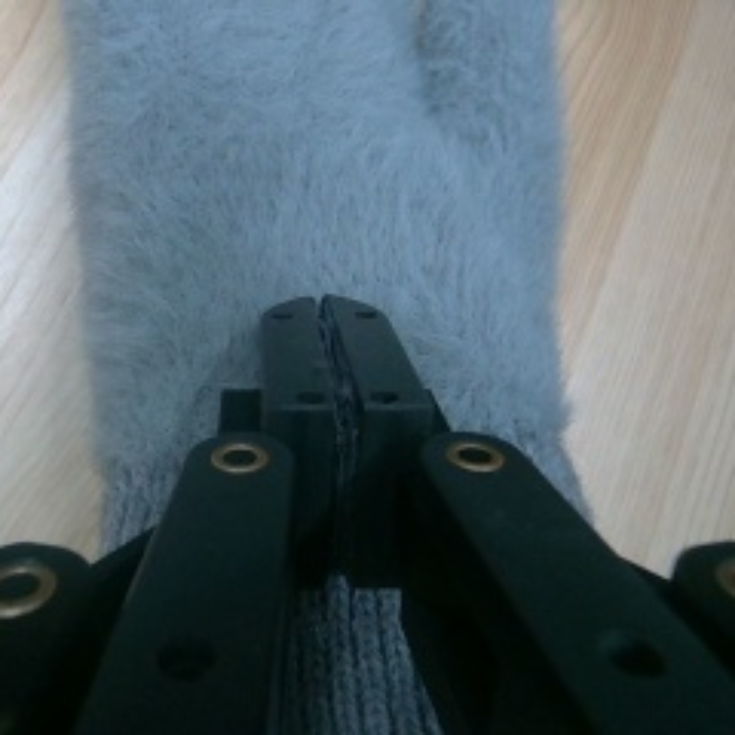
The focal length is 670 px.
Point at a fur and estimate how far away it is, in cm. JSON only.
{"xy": [320, 136], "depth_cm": 14.6}
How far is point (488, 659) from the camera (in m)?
0.064
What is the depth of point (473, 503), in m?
0.067
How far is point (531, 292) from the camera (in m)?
0.136
